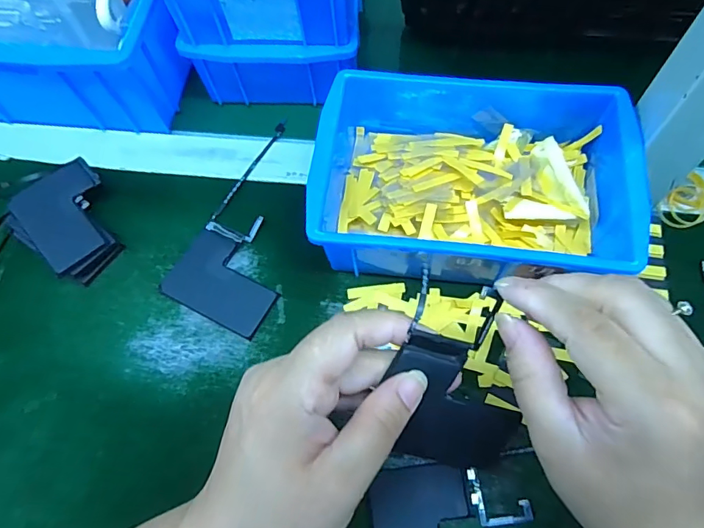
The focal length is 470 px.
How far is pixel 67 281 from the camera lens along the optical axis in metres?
0.342

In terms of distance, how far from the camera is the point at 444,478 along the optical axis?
0.888ft

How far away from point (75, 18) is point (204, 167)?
5.78 inches

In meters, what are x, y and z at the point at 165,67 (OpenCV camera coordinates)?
(-0.145, -0.154, 0.379)

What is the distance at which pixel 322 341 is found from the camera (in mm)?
181

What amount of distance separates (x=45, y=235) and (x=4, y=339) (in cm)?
7.4

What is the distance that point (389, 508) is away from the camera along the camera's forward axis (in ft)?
0.871

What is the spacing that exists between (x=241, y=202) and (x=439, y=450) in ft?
0.732

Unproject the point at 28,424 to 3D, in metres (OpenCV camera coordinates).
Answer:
(-0.198, 0.098, 0.303)

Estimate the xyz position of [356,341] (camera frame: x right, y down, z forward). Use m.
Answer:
(0.002, 0.030, 0.185)

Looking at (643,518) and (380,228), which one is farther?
(380,228)

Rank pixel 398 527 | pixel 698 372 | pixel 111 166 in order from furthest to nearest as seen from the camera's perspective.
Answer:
pixel 111 166 → pixel 398 527 → pixel 698 372

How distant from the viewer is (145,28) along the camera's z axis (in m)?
0.337

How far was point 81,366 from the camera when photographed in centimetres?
31.7

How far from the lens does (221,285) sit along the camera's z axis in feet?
1.090

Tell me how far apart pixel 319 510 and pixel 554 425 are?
0.303ft

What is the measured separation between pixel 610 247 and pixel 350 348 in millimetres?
195

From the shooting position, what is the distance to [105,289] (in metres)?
0.341

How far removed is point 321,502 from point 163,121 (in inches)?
12.76

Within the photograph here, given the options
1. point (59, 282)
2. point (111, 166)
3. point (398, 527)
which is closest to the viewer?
point (398, 527)

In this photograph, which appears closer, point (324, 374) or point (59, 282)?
point (324, 374)

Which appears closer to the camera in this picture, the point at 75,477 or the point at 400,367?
the point at 400,367

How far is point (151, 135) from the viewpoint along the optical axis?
15.66 inches
